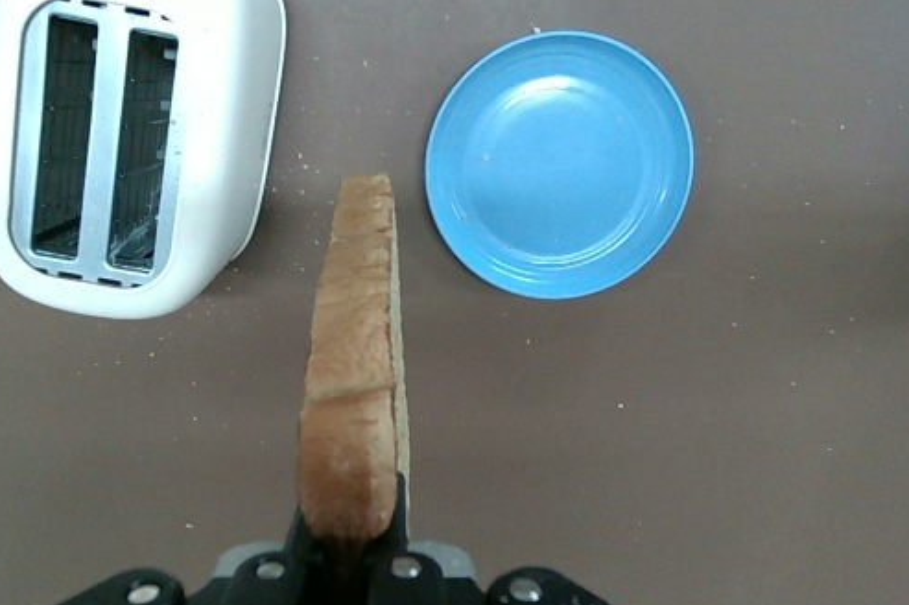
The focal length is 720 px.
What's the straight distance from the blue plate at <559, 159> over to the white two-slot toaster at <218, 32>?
11 inches

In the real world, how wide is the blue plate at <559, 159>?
8 inches

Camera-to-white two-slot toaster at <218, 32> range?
14 inches

